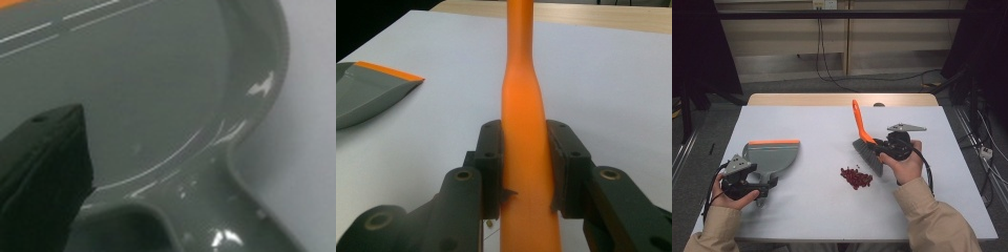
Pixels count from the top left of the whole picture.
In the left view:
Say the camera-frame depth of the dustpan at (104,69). about 19.0 cm
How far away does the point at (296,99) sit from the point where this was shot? about 17.9 cm
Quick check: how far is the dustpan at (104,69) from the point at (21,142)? about 11.4 cm
